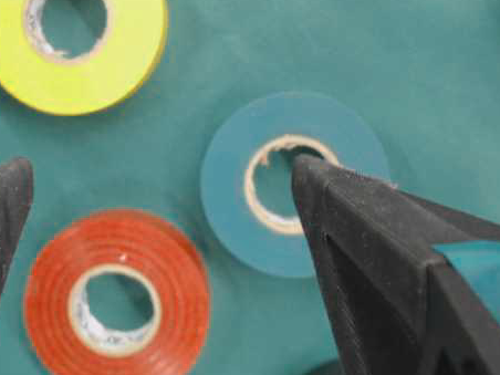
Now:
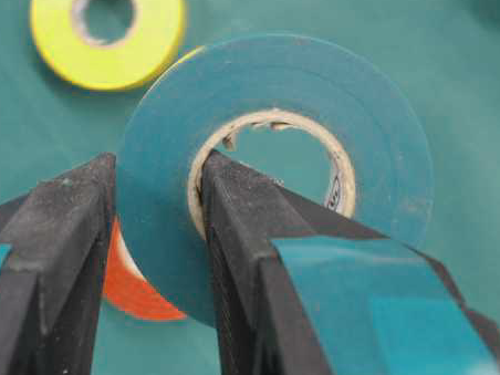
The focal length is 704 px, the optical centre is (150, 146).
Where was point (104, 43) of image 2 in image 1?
[65, 56]
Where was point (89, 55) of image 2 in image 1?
[45, 70]
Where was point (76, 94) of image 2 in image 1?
[29, 118]
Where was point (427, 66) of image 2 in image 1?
[460, 110]
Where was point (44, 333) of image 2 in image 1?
on the gripper
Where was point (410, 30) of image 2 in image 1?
[443, 64]
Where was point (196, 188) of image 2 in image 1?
moved
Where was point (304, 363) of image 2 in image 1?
on the gripper
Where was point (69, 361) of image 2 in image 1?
on the gripper
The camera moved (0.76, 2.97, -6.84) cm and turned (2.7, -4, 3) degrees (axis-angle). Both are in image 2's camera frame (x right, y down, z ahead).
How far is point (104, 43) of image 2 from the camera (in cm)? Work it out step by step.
Same point in image 1: (65, 56)
Lens distortion: small
With the camera's turn undone = (65, 56) rotated by (-2.7, 4, -3) degrees = (111, 93)
Parallax in y = 93 - 43 = 50 px
Pixels from centre = 93 - 146 = -53 px
Depth = (focal length * move down - pixels from centre * move ahead) / parallax = (704 * 2.97 - (-53) * (-6.84)) / 50 = (2090.88 - 362.52) / 50 = 1728.36 / 50 = 34.6 cm
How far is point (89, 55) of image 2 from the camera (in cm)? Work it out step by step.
Same point in image 1: (45, 70)
Lens distortion: small
With the camera's turn undone = (45, 70) rotated by (-2.7, 4, -3) degrees = (92, 108)
Parallax in y = 108 - 55 = 53 px
Pixels from centre = 108 - 146 = -38 px
Depth = (focal length * move down - pixels from centre * move ahead) / parallax = (704 * 2.97 - (-38) * (-6.84)) / 53 = (2090.88 - 259.92) / 53 = 1830.96 / 53 = 34.5 cm
